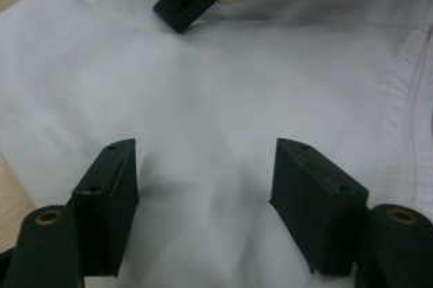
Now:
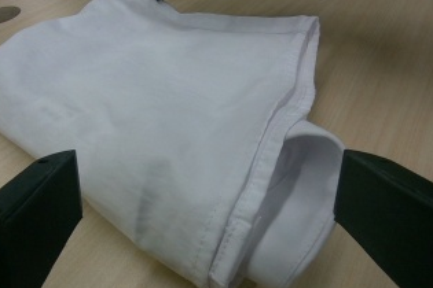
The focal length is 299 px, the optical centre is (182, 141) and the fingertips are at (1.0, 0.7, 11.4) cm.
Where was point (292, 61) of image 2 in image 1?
[403, 75]
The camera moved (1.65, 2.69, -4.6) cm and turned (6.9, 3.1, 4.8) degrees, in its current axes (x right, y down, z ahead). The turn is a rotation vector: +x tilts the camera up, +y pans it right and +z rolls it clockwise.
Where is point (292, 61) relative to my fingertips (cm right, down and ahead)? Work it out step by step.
Same point in image 1: (403, 75)
Lens distortion: small
With the camera's turn undone = (403, 75) rotated by (-6.9, -3.1, -4.8) degrees = (370, 97)
Disparity in x = 370 - 292 = 78 px
Pixels from centre = 370 - 182 = 188 px
Depth = (focal length × move right - pixels from centre × move ahead) / disparity = (299 × 1.65 - 188 × (-4.6)) / 78 = (493.35 - (-864.8)) / 78 = 1358.15 / 78 = 17.4 cm
Right of the camera = (x - centre x) × depth / focal length = (292 - 182) × 17.4 / 299 = 6.4 cm
Down from the camera = (y - centre y) × depth / focal length = (61 - 141) × 17.4 / 299 = -4.7 cm
From the fingertips = (right, down, depth) - fingertips = (6.4, -4.7, 17.4) - (1.0, 0.7, 11.4) = (5.4, -5.4, 6.0) cm
Between the fingers? no
